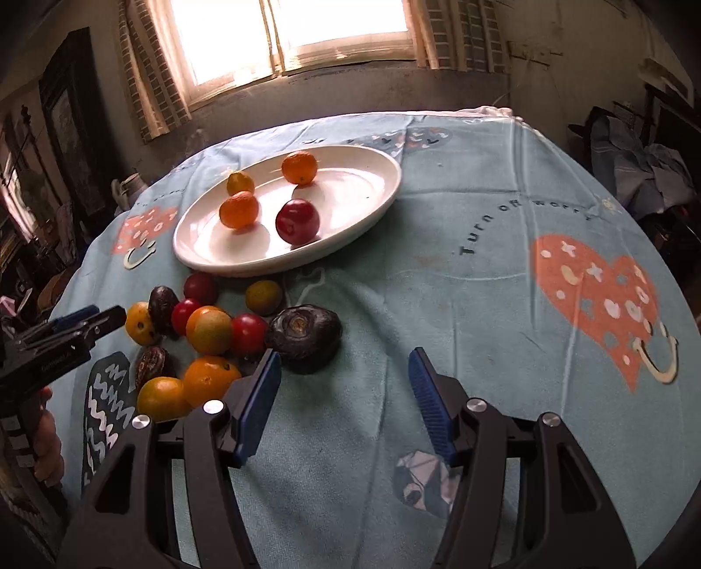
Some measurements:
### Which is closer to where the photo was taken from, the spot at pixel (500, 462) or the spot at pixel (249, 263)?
the spot at pixel (500, 462)

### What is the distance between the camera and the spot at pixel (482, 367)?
13.3 cm

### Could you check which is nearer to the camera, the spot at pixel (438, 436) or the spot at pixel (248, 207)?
the spot at pixel (438, 436)

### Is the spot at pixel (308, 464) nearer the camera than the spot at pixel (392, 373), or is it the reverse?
the spot at pixel (308, 464)

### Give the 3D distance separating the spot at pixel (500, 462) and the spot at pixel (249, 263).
18.0 cm

